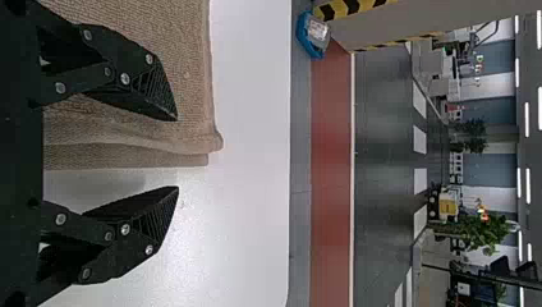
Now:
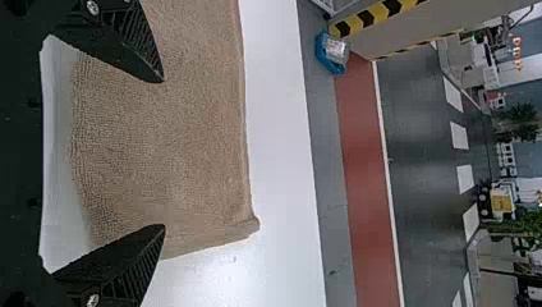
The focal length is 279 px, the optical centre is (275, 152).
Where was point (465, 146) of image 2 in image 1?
[424, 151]
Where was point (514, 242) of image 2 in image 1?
[452, 243]
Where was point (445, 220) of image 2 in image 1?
[398, 217]
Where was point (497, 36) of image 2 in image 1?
[464, 51]
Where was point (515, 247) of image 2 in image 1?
[453, 247]
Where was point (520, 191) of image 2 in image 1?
[464, 197]
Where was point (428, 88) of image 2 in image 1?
[399, 91]
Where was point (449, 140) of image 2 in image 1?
[410, 143]
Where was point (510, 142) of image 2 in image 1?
[461, 152]
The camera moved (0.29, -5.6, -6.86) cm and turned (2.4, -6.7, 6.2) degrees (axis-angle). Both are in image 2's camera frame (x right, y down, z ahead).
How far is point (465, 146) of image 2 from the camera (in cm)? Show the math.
Match in image 1: (424, 151)
Lens distortion: small
Corrected for the turn = (424, 151) rotated by (-2.4, 6.7, -6.2) degrees = (468, 144)
Disparity in x = 468 - 465 = 3 px, too small to triangulate
Estimated depth ~ 667.2 cm
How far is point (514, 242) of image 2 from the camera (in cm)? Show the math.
Match in image 1: (452, 243)
Lens distortion: small
Corrected for the turn = (452, 243) rotated by (-2.4, 6.7, -6.2) degrees = (515, 241)
Disparity in x = 515 - 514 = 1 px, too small to triangulate
Estimated depth ~ 703.2 cm
